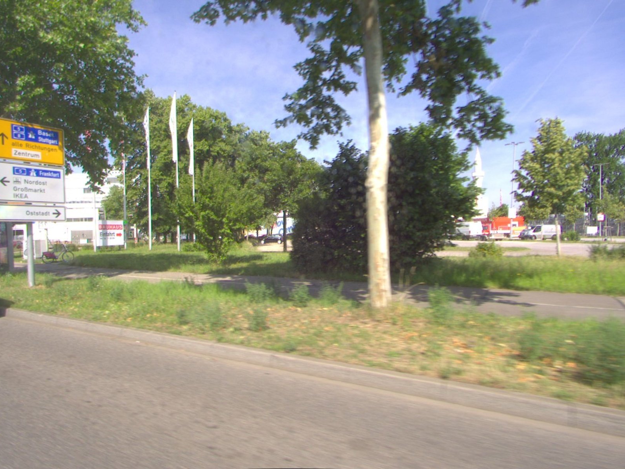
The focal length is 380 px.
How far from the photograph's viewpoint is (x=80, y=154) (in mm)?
15524

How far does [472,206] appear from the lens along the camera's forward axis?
13.4 meters

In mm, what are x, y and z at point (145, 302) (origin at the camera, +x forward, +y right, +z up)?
(7384, -3308, -1295)

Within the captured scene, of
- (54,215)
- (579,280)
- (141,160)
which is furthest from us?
(141,160)

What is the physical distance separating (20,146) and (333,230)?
34.9ft

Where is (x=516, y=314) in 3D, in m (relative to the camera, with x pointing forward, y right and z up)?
(7.55, 3.89, -1.48)

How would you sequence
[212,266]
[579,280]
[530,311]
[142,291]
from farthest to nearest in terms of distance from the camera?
[212,266]
[579,280]
[142,291]
[530,311]

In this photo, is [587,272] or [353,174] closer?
[587,272]

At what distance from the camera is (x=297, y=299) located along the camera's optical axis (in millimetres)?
7792

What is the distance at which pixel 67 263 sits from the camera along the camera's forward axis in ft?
68.3

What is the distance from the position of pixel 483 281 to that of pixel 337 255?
5092 mm

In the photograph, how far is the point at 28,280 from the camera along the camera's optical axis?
1308 centimetres

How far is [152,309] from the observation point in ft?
23.9

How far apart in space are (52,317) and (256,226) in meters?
11.7

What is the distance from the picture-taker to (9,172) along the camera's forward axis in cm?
1092

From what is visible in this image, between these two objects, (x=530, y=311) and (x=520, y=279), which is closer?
(x=530, y=311)

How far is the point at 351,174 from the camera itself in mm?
13448

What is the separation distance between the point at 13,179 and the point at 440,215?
13529 mm

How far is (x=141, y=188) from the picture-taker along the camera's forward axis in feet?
179

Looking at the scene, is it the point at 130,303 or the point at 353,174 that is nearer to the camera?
the point at 130,303

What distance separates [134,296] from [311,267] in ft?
23.6

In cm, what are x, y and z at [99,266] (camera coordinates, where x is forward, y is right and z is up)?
(1945, -1116, -161)

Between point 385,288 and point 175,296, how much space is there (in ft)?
16.8
